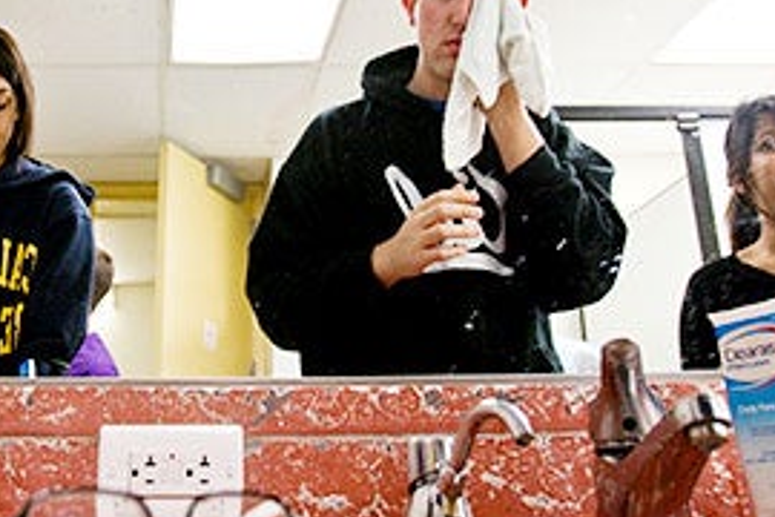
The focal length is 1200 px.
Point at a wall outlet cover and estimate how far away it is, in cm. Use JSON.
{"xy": [170, 463], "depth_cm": 90.1}
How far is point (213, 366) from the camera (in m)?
0.993
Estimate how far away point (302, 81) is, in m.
1.141
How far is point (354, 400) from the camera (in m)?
0.948
